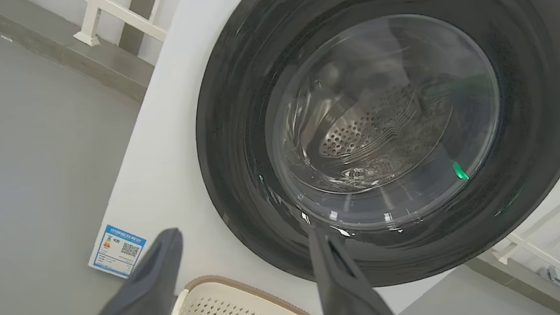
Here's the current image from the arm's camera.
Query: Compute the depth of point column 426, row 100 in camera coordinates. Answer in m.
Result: 0.454 m
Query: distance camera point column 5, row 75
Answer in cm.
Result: 85.0 cm
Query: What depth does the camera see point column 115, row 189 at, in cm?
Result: 43.9 cm
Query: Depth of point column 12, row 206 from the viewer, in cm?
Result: 54.9 cm
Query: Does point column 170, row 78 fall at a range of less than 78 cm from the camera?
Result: yep
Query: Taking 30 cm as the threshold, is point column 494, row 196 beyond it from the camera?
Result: yep
